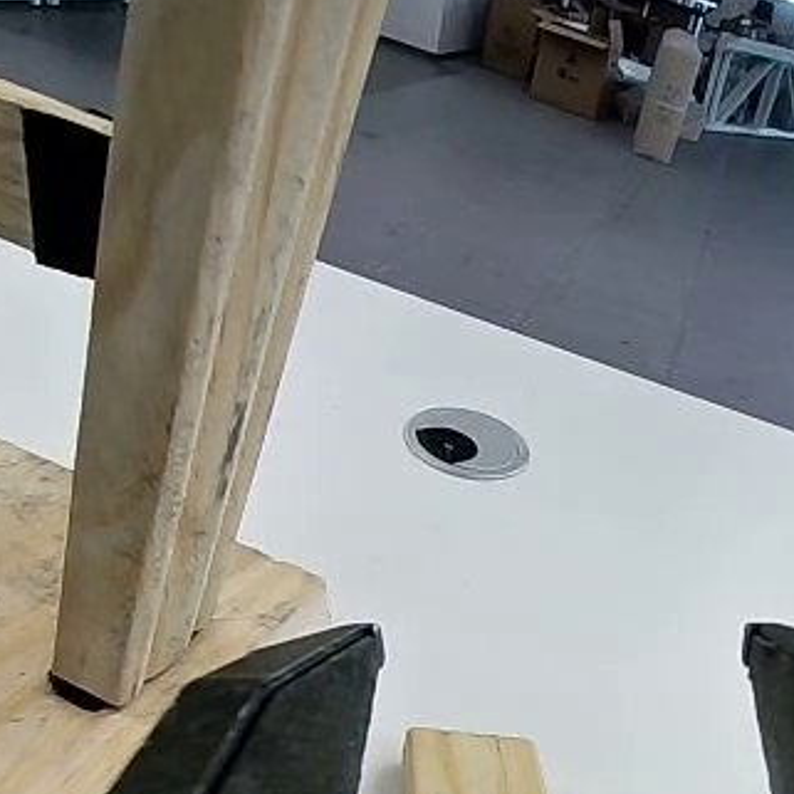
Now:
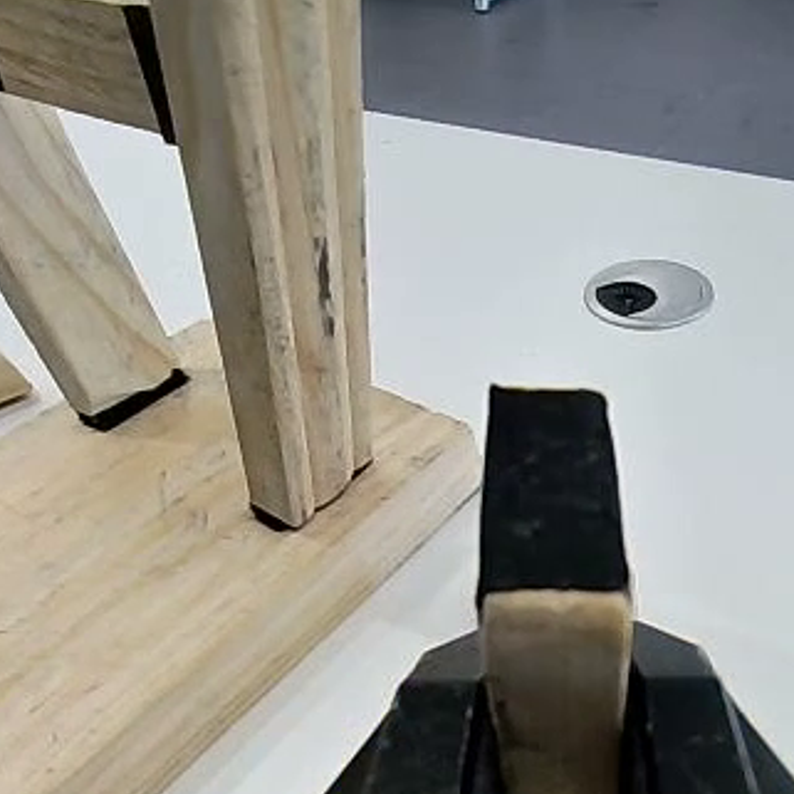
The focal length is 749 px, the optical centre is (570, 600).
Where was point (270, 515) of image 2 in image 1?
[82, 691]
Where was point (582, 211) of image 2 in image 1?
[390, 350]
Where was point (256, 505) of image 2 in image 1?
[59, 677]
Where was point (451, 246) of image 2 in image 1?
hidden
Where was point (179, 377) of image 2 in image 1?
out of view
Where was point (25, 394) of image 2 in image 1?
out of view
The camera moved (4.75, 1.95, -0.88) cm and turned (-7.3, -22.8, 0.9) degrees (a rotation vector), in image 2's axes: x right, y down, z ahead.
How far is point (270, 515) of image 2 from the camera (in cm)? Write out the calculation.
Match in image 1: (82, 691)
Lens distortion: small
Corrected for the turn = (82, 691) rotated by (7.3, 22.8, -0.9) degrees = (437, 592)
Disparity in x = 437 - 270 = 167 px
Pixels from centre = 437 - 570 = -133 px
Depth = (focal length * move right - pixels from centre * move ahead) / disparity = (749 * 4.75 - (-133) * (-0.88)) / 167 = (3557.75 - 117.04) / 167 = 3440.71 / 167 = 20.6 cm
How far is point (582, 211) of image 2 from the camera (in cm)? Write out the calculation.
Match in image 1: (390, 350)
Lens distortion: small
Corrected for the turn = (390, 350) rotated by (7.3, 22.8, -0.9) degrees = (687, 243)
Disparity in x = 687 - 582 = 105 px
Pixels from centre = 687 - 570 = 117 px
Depth = (focal length * move right - pixels from centre * move ahead) / disparity = (749 * 4.75 - 117 * (-0.88)) / 105 = (3557.75 - (-102.96)) / 105 = 3660.71 / 105 = 34.9 cm
